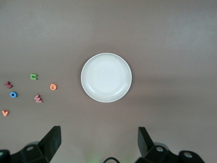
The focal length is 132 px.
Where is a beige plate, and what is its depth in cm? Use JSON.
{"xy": [106, 77], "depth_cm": 53.4}
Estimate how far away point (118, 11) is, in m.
0.478
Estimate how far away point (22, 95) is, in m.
0.555
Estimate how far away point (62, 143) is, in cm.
61.9
